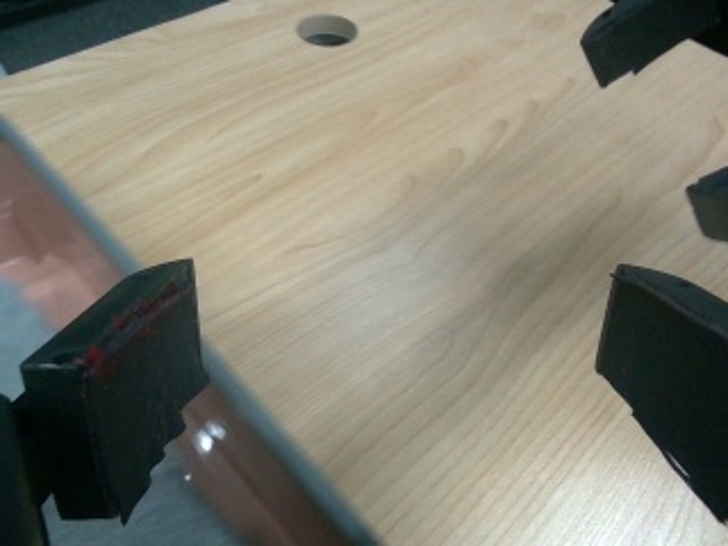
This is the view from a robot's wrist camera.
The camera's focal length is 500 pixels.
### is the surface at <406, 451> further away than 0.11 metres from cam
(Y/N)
Y

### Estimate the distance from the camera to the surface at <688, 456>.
0.074 metres

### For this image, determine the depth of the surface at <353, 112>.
0.346 metres

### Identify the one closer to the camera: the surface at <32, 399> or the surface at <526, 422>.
The surface at <32, 399>

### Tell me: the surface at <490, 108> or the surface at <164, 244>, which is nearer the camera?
The surface at <164, 244>

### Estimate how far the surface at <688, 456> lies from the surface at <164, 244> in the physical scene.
0.253 metres

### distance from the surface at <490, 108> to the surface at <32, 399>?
0.353 metres

